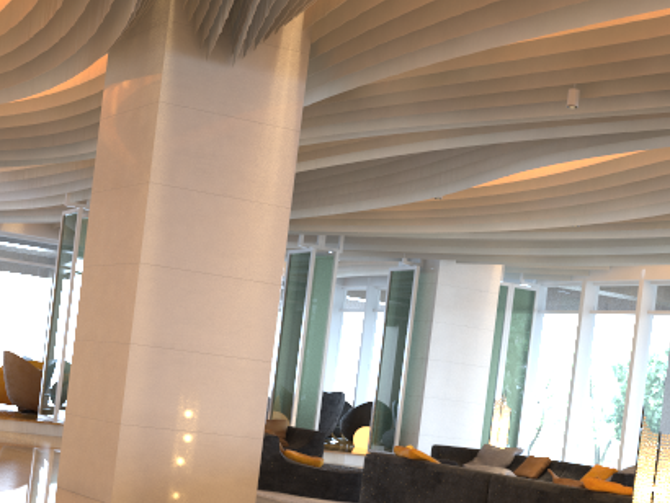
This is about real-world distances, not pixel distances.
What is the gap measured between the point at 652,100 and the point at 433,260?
1297 cm

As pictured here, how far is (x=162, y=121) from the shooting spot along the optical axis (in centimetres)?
1124

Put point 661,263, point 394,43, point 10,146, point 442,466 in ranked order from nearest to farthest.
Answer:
1. point 394,43
2. point 442,466
3. point 10,146
4. point 661,263

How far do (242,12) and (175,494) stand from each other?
3696 mm

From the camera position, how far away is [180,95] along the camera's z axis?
11.3 m

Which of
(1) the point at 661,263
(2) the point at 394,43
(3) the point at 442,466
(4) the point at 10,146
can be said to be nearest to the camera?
(2) the point at 394,43

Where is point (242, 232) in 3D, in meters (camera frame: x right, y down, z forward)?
(-0.74, -0.15, 11.55)

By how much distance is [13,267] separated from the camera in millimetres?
28299

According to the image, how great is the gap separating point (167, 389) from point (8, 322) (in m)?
17.8

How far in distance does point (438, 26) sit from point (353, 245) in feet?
44.5

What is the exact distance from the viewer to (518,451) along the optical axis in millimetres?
19091

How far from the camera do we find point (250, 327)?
1157 cm

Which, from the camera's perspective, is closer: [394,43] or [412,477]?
[394,43]

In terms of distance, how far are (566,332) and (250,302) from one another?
569 inches

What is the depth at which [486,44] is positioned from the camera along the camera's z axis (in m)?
10.2

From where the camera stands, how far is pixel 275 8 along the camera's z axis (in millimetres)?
10624

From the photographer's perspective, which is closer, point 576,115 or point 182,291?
point 182,291

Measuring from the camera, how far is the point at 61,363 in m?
21.0

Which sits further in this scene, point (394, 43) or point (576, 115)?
point (576, 115)

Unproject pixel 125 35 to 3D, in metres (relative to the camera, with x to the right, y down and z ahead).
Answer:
(-1.72, -1.75, 11.92)

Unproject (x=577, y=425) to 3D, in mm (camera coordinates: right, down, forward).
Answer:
(4058, 2933, 24510)

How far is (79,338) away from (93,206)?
1118 millimetres

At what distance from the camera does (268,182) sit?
38.3 ft
